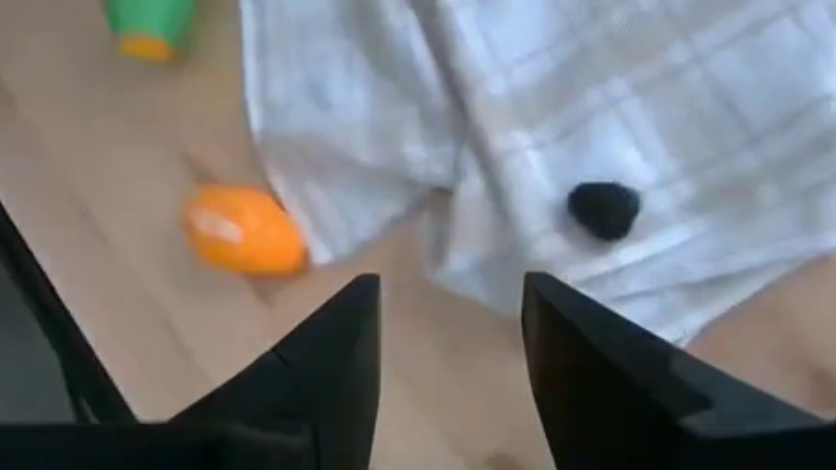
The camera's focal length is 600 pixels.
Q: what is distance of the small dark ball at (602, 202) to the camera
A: ~23.6cm
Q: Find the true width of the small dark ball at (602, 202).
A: ~2.5cm
